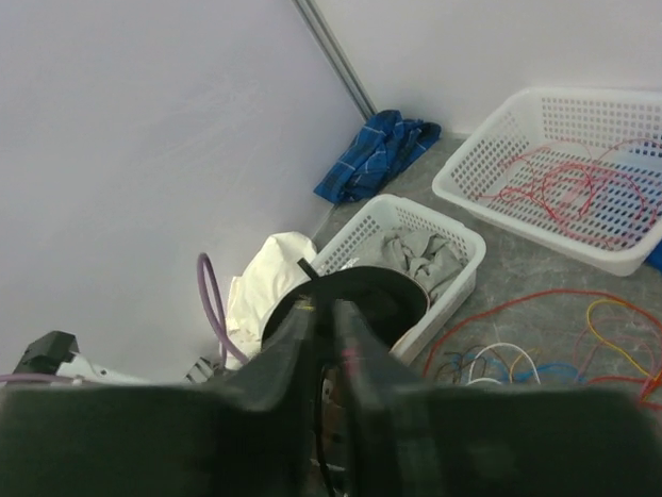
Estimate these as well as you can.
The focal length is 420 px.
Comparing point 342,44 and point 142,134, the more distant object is point 342,44.
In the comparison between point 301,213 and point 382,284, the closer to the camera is point 382,284.
